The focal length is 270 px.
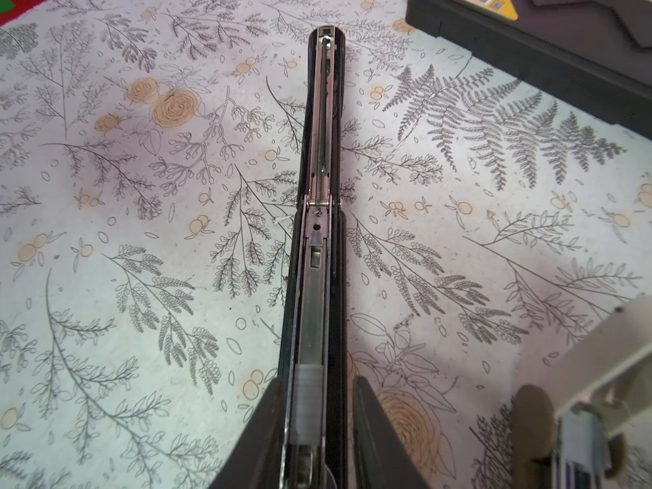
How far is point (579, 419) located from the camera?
111 mm

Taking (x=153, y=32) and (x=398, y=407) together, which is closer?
(x=398, y=407)

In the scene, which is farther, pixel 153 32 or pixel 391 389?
pixel 153 32

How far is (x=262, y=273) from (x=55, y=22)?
353 millimetres

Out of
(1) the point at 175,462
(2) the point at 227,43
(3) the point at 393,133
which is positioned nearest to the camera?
(1) the point at 175,462

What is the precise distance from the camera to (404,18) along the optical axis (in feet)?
0.803

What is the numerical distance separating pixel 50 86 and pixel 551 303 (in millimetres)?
412

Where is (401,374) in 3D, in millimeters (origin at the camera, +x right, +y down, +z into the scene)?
(39, 62, 143)

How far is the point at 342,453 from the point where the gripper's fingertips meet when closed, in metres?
0.034

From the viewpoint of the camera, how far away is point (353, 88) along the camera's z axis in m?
0.217

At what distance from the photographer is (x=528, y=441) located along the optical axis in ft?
0.391

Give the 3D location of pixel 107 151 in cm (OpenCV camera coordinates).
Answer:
(-17.0, -6.7, 20.5)

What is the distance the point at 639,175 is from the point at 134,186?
0.337m

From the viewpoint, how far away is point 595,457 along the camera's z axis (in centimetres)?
10.9

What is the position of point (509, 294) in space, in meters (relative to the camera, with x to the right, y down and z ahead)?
(0.101, 0.026, 0.155)

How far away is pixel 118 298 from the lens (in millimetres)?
163

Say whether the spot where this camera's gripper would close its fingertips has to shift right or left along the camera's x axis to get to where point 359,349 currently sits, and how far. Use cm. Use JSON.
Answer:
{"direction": "right", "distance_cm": 2.1}

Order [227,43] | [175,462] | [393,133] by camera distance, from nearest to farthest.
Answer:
[175,462], [393,133], [227,43]

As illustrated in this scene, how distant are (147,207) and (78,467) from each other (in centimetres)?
13.7

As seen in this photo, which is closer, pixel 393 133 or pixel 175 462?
pixel 175 462

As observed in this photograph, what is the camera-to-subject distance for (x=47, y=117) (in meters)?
0.222

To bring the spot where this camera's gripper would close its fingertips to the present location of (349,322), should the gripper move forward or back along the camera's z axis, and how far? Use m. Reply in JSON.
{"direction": "forward", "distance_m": 0.057}

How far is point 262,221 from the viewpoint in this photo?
17.8cm

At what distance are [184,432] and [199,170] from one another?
151mm

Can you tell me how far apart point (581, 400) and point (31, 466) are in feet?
0.808

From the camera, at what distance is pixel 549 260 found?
0.161 metres

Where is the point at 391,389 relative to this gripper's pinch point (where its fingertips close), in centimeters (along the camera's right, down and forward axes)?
(3.7, 2.0, 4.5)
